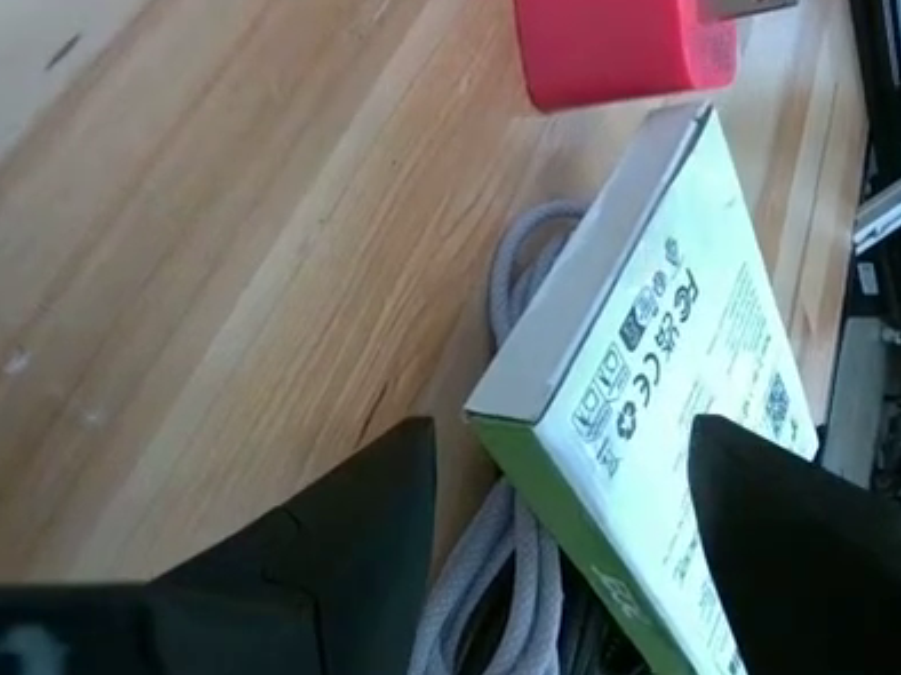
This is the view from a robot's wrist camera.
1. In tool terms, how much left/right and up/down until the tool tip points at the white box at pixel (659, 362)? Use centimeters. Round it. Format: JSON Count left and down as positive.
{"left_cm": -2, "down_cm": 0}
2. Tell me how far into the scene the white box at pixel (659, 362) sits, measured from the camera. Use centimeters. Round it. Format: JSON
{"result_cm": 13}
